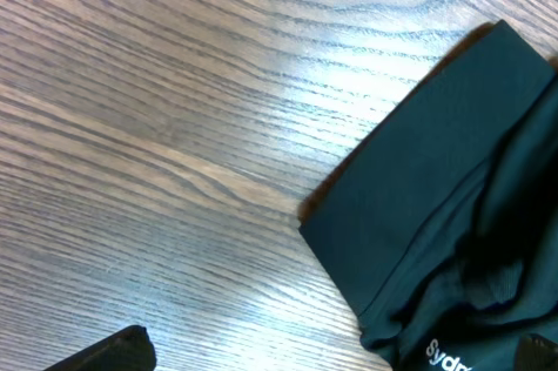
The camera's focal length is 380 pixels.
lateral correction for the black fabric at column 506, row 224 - right: 9.2 cm
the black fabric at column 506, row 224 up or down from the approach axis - down
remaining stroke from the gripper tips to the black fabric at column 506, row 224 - 10.9 cm
